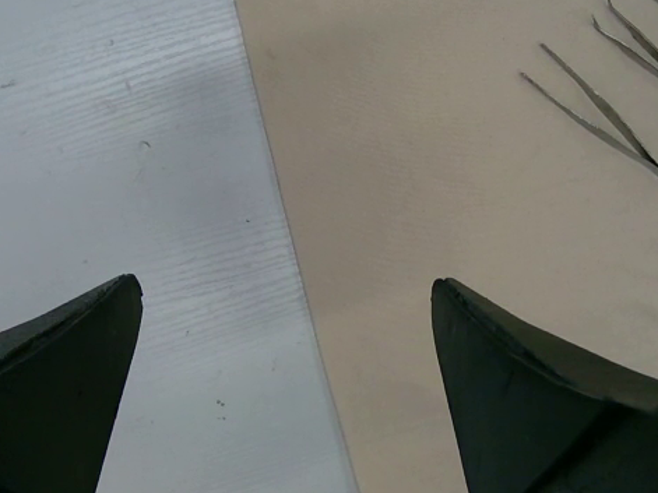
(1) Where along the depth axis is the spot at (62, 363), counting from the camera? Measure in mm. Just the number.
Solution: 101
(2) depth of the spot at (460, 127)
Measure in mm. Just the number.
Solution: 322
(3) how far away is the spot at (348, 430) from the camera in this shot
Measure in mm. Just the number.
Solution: 361
